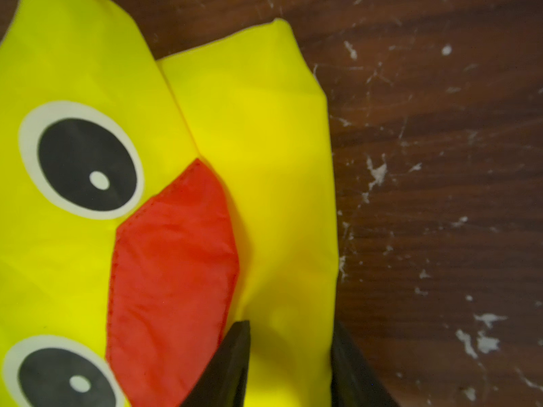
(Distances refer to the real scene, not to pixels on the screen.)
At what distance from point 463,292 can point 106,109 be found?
15.1cm

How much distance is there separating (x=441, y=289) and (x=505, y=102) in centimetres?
6.4

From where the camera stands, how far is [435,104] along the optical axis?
0.081 m

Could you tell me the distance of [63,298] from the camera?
10.7cm

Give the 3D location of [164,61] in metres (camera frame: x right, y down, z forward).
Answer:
(-0.042, -0.052, 0.089)

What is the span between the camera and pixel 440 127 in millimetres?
82

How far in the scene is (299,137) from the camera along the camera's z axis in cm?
8.5

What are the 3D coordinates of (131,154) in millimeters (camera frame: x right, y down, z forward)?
(-57, -19, 93)

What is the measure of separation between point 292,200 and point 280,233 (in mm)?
13

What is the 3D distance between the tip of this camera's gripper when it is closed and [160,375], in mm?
60

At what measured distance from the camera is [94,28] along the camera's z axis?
0.084 meters

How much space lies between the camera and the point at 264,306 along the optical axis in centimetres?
8.7

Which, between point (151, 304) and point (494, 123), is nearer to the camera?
point (494, 123)

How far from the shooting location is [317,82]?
89 millimetres

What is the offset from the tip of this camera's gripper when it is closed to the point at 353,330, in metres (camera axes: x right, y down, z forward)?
(0.030, -0.002, 0.001)

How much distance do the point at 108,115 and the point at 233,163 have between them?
0.054 m

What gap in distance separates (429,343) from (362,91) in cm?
9.4

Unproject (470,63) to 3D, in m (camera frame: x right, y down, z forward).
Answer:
(0.068, -0.044, 0.078)

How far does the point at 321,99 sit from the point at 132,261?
0.329ft

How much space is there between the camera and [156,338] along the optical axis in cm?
10.1

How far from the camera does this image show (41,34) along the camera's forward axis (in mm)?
87

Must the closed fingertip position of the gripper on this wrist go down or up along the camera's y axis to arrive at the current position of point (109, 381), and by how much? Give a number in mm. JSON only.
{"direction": "down", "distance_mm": 29}

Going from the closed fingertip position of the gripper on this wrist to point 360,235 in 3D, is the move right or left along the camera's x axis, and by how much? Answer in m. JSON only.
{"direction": "right", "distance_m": 0.031}
